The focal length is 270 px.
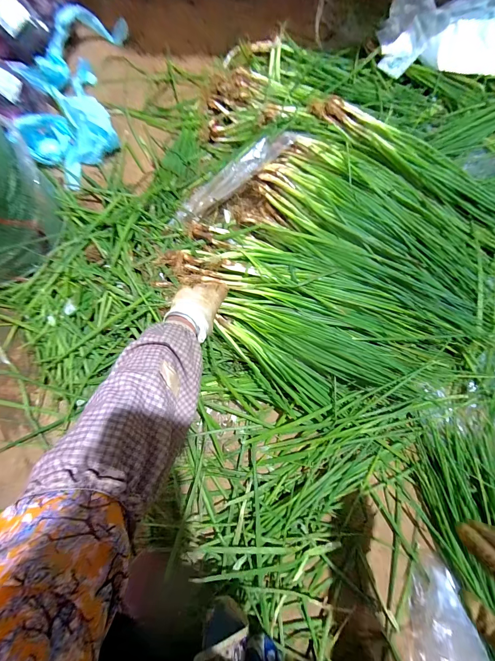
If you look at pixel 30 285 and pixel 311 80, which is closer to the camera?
pixel 30 285

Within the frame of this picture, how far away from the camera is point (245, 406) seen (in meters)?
0.526

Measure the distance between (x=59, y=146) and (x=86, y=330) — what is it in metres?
0.456

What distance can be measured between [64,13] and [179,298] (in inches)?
32.01

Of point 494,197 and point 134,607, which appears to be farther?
point 494,197

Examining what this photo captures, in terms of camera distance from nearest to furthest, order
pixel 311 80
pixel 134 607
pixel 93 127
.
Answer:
1. pixel 134 607
2. pixel 93 127
3. pixel 311 80

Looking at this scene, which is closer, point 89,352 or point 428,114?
point 89,352

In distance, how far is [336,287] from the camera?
523mm

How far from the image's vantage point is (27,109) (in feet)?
2.036

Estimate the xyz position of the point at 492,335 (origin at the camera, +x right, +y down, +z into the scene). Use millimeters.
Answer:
(487, 9, 542)

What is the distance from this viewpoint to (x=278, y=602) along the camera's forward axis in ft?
1.470

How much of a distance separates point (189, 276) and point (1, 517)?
0.419 metres

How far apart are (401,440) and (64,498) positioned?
1.789 ft

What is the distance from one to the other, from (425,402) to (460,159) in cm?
59.4

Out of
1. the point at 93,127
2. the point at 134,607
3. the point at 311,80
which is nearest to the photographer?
the point at 134,607

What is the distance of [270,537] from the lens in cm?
46.1

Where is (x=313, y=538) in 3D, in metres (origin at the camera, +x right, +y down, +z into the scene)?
(0.115, 0.361, 0.473)

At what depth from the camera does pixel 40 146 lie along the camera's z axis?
0.615 metres

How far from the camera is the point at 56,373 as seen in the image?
1.656 feet

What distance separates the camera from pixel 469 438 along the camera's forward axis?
0.519m

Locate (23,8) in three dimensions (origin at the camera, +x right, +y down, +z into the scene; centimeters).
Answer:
(-51.1, -73.6, 62.4)

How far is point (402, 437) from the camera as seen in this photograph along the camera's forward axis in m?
0.531

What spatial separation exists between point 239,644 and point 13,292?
0.663 meters
